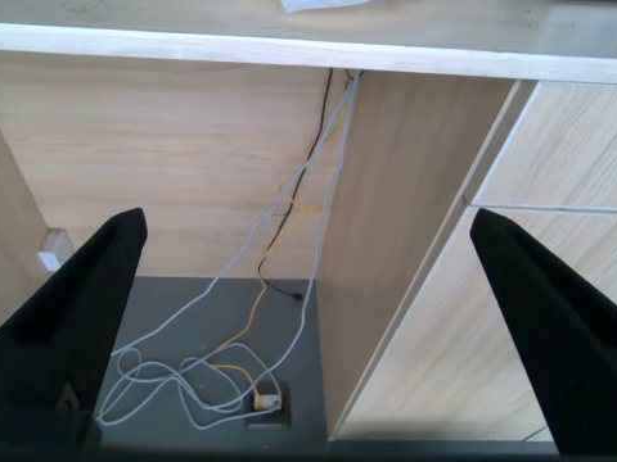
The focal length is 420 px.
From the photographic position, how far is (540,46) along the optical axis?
0.964 feet

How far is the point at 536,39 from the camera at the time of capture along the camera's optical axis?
30.0 cm

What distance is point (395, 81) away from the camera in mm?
618

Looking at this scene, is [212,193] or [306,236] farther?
[306,236]

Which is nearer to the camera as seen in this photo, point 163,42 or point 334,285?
point 163,42

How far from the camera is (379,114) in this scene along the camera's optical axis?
675 millimetres

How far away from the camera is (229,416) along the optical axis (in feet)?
3.343

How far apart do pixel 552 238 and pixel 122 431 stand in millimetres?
985

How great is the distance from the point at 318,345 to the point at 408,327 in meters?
0.619

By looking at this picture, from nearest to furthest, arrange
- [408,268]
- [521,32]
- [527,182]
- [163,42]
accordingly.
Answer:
[163,42]
[521,32]
[527,182]
[408,268]

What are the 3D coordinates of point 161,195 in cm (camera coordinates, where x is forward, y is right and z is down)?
(101.6, -35.3, -8.4)

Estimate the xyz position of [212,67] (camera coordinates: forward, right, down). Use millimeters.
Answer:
(795, -178, -304)

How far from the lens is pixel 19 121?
84.8 centimetres

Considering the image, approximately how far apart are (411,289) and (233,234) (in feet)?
2.229

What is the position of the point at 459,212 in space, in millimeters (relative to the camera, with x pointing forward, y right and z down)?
(425, 146, -17)

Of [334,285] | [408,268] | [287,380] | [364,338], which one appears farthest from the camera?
[287,380]

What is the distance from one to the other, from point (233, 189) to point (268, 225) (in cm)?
14.3

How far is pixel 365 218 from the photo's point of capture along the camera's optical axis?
748 millimetres

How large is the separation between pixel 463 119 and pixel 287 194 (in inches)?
25.08

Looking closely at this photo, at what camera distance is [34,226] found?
991 millimetres

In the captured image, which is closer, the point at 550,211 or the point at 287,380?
the point at 550,211

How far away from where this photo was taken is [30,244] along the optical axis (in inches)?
38.15

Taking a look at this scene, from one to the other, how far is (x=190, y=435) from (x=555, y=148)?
96.2 cm
